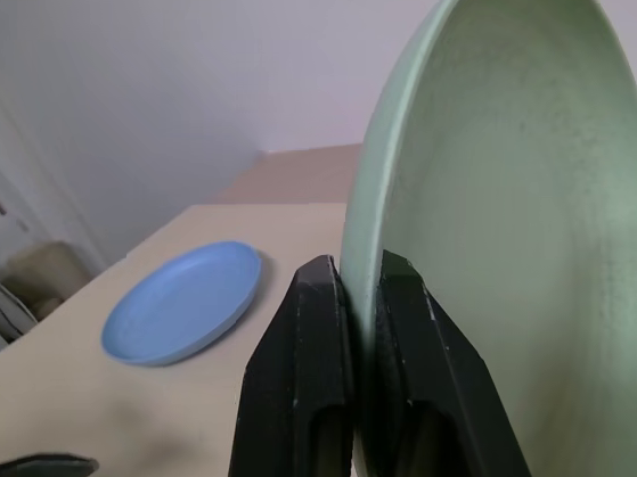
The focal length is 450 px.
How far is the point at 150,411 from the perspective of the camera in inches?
15.09

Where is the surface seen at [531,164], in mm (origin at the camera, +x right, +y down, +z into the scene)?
(77, -27, 164)

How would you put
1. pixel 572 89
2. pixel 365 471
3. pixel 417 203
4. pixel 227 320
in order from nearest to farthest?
pixel 365 471 < pixel 417 203 < pixel 572 89 < pixel 227 320

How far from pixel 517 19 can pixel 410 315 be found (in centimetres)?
11.0

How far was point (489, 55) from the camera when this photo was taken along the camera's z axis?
0.132 m

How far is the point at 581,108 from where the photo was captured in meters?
0.172

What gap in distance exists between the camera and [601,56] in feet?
0.522

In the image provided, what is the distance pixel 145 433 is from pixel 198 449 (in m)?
0.064

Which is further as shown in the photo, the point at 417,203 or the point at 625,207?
the point at 625,207

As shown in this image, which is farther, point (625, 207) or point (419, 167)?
point (625, 207)

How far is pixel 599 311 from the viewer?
194 millimetres

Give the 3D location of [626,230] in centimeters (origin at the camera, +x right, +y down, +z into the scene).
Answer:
(13.0, -0.3, 19.2)

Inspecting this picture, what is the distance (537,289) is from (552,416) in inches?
1.91

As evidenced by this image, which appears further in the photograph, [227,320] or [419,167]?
[227,320]

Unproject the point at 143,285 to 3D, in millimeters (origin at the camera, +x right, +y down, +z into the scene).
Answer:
(-215, 57, 541)

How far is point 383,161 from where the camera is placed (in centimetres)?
7.5

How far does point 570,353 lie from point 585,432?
30 millimetres

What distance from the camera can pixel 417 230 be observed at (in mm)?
117

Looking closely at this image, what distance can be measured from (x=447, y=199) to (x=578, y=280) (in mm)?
102

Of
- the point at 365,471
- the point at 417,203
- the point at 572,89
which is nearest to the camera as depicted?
the point at 365,471

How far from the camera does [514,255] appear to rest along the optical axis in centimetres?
16.2

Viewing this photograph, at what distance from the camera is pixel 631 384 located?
18.0 cm

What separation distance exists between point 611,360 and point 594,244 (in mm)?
48
